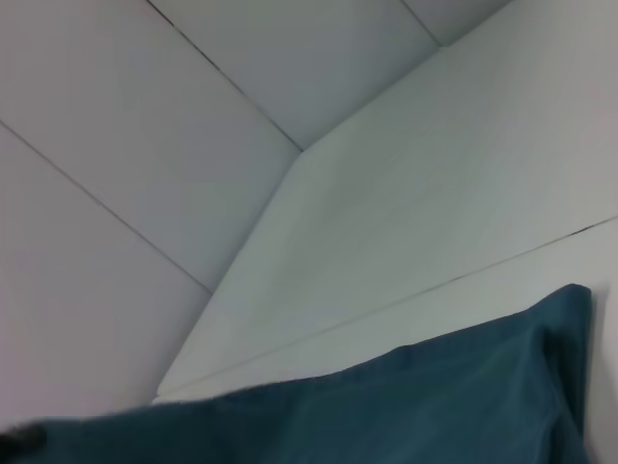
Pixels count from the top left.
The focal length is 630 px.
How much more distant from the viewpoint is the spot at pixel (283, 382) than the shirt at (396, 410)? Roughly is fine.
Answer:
14 cm.
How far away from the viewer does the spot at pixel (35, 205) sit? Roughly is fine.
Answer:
95 cm.
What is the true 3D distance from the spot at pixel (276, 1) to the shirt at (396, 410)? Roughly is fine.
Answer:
80 cm.
